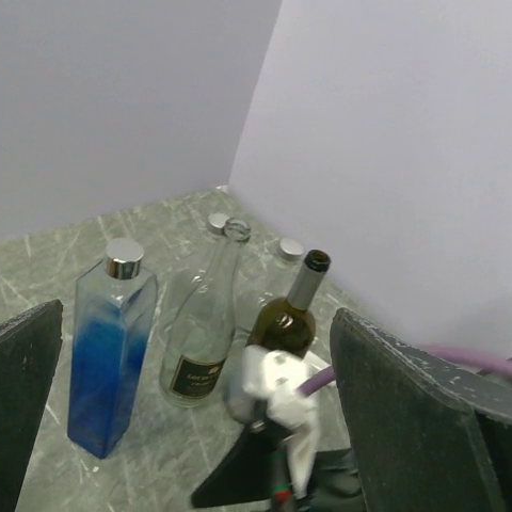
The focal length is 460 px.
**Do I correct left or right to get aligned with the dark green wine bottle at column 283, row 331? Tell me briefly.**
Pretty sure it's right.

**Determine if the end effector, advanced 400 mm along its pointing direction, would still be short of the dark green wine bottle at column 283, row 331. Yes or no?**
no

